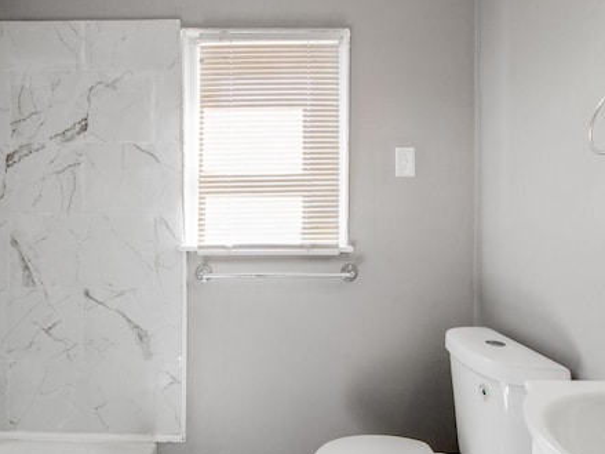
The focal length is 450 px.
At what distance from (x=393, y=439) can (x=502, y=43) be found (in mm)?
1439

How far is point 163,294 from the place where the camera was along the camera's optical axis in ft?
5.64

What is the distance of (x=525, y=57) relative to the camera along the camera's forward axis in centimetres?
155

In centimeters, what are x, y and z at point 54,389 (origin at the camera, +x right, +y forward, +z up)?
(-99, 168, -65)

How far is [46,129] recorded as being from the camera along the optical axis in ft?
5.55

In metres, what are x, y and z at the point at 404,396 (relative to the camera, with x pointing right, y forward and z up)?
(0.40, 1.79, -0.67)

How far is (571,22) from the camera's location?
134 centimetres

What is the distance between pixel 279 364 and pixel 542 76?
135 centimetres

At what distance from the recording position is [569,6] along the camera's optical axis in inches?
53.0

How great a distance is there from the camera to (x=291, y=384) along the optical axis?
1.76 metres

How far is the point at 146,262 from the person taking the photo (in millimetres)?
1715

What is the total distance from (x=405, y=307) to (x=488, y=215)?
0.47m

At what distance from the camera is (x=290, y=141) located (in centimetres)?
178

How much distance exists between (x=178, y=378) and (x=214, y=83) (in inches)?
46.6

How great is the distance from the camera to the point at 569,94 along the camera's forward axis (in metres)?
1.34

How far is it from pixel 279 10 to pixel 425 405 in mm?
1663

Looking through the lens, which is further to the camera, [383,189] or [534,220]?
[383,189]

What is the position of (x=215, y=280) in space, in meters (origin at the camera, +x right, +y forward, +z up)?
(-0.35, 1.75, -0.22)

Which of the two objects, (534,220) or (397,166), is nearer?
(534,220)

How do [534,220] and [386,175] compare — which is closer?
[534,220]

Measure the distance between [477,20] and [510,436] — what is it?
150 cm
